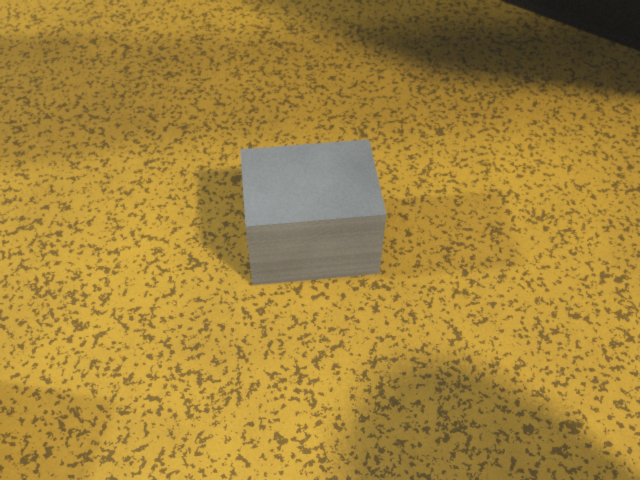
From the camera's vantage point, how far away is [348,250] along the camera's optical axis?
245 mm

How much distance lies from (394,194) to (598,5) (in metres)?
0.133

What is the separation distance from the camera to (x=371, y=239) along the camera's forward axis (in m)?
0.241

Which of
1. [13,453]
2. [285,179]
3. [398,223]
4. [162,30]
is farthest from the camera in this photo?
[162,30]

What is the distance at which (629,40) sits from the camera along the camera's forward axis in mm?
336

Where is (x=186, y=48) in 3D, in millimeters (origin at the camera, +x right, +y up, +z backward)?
(-62, 89, -338)

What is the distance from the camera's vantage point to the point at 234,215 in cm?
27.4

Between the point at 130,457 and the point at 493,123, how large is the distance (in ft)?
0.639

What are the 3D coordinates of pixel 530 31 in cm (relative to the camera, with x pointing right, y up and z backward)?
(10.0, 10.0, -34.8)

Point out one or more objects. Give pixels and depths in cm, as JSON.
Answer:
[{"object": "block", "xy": [312, 211], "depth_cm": 23.3}]

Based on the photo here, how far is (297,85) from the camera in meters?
0.322

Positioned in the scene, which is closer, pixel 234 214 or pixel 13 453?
pixel 13 453

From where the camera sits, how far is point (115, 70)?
0.328 meters

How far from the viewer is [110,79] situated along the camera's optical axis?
0.324m

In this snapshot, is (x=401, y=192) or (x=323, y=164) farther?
(x=401, y=192)

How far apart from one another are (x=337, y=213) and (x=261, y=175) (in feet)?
0.099

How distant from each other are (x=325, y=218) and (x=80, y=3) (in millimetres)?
208

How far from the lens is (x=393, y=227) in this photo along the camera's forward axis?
10.66 inches
